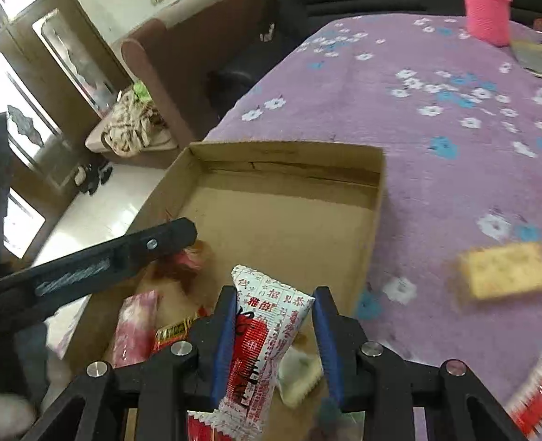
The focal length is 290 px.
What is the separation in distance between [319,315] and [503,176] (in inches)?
8.27

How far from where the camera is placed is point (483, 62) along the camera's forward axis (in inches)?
10.66

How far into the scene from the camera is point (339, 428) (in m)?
0.13

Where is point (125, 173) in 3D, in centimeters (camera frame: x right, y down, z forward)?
(-128.1, -40.9, 225.0)

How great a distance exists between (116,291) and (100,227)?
2077mm

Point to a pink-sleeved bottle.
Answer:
(486, 7)

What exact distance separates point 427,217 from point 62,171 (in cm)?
316.0

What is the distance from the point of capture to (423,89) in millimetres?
280

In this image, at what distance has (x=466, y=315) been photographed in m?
0.14

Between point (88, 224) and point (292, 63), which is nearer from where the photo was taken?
point (292, 63)

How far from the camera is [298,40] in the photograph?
1.29 meters

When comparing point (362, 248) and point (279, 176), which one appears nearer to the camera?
point (362, 248)

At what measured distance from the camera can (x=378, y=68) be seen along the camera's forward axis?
1.109 feet

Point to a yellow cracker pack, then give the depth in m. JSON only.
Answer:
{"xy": [506, 271], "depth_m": 0.137}

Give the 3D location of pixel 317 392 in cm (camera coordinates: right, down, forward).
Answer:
(2.8, 10.4, 14.7)

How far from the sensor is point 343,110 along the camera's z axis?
0.30 metres

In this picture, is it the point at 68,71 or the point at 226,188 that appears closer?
the point at 226,188

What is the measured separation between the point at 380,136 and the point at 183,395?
270 mm

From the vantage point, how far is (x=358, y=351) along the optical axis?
74 millimetres
